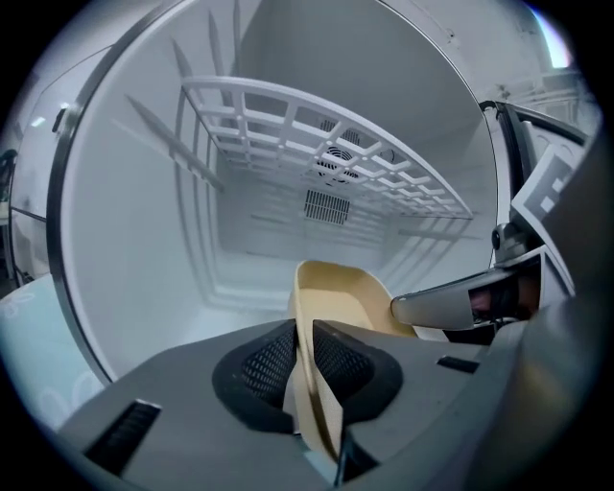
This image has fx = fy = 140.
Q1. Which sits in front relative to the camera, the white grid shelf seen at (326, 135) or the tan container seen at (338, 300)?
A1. The white grid shelf.

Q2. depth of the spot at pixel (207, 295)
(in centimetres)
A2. 17.8 centimetres.

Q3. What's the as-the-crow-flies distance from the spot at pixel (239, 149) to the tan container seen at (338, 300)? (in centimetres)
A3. 20.4 centimetres.

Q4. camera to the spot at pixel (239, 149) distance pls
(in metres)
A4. 0.128 metres.

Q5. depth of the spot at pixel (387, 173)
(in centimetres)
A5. 12.4 centimetres.

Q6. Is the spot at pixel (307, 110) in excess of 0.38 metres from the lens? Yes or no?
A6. No.

